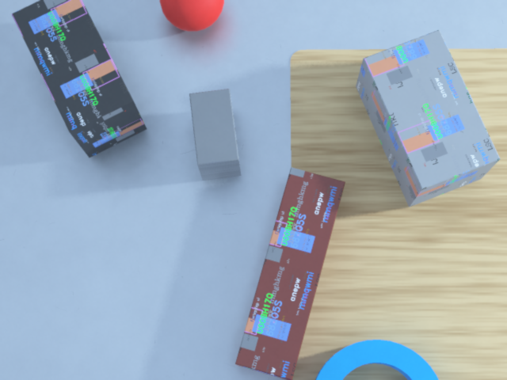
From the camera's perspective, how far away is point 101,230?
825 millimetres

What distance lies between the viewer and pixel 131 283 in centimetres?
81.4

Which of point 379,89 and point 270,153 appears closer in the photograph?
point 379,89

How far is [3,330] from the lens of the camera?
0.807 metres

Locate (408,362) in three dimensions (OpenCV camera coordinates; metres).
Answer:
(0.133, 0.149, 0.768)

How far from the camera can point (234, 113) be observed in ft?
2.782

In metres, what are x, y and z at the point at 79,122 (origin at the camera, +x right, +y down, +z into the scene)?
(-0.148, -0.058, 0.760)

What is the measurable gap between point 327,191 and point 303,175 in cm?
2.6

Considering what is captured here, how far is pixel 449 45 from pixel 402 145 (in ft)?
0.505

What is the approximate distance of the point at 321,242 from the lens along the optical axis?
77.9cm

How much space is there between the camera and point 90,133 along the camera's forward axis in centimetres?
78.4

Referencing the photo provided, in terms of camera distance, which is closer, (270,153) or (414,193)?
(414,193)

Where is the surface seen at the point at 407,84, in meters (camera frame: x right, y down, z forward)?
(0.133, -0.092, 0.772)

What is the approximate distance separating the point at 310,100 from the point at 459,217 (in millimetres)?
176

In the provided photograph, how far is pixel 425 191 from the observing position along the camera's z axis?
0.766 metres

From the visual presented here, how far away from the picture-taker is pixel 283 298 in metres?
0.768

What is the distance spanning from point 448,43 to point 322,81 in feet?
0.420

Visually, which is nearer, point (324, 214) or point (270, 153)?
point (324, 214)

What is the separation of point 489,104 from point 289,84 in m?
0.190

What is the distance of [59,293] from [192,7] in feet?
0.946

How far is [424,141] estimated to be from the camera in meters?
0.760
